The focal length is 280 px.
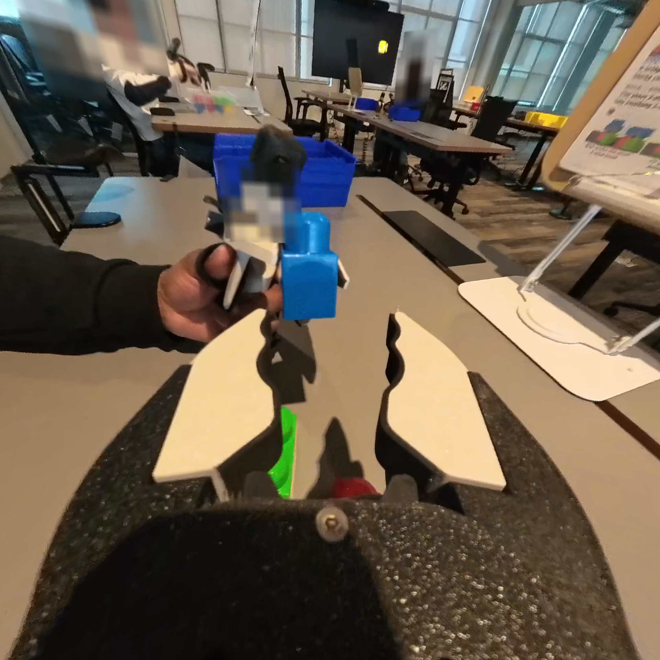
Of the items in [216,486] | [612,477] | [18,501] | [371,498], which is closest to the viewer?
[216,486]

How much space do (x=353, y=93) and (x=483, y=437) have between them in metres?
4.160

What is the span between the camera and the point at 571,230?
38.8cm

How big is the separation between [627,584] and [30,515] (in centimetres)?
40.4

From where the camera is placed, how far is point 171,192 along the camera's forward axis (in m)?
0.622

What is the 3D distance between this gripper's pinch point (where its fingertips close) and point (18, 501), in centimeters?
25.1

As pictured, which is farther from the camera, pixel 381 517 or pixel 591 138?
pixel 591 138

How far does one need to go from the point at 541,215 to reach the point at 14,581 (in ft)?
14.449

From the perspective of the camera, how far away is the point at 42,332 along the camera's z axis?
0.845ft

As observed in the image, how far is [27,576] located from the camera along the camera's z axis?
0.537 ft

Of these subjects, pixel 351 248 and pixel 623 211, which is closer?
pixel 623 211

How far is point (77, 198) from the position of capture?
2399 mm

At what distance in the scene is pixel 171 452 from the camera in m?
0.064

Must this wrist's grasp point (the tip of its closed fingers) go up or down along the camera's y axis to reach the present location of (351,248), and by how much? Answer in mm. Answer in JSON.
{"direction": "up", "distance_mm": 140}

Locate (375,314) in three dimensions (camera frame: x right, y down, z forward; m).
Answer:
(0.062, -0.021, 0.376)

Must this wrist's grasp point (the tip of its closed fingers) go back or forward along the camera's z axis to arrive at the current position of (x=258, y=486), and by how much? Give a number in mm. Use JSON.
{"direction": "back", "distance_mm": 86}

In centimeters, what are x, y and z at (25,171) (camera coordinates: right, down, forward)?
(-53.4, -27.8, 48.7)

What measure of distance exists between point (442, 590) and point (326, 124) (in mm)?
4902

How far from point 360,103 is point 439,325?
3.999 m

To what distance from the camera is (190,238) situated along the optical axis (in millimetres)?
479

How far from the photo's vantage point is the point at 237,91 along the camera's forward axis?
2.096 metres

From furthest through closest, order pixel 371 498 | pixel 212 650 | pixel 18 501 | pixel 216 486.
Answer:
pixel 18 501 → pixel 371 498 → pixel 216 486 → pixel 212 650

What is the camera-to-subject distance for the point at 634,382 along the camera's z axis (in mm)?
322

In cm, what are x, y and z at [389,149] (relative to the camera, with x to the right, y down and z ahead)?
(62.5, -190.8, 291.9)

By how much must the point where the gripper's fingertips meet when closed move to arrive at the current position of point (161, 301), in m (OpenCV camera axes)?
(-0.158, -0.016, 0.117)

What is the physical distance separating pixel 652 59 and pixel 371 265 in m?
0.380
